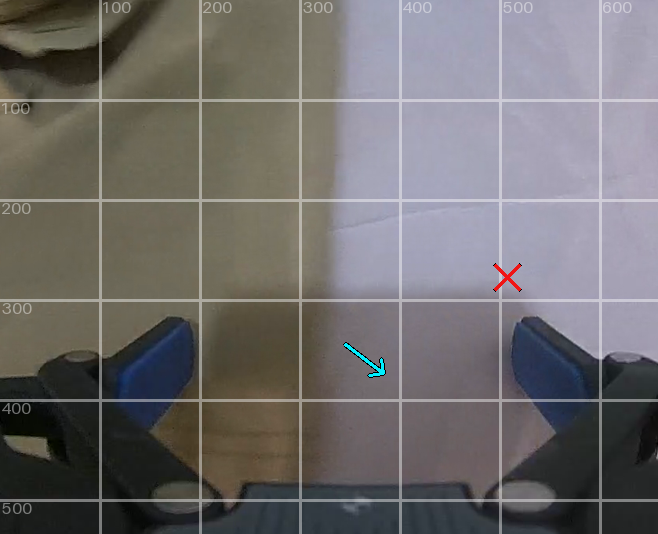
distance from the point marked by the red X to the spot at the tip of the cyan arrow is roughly 5.0 centimeters
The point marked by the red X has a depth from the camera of 17.5 centimeters.
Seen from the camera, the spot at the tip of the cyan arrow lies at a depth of 16.4 centimeters.
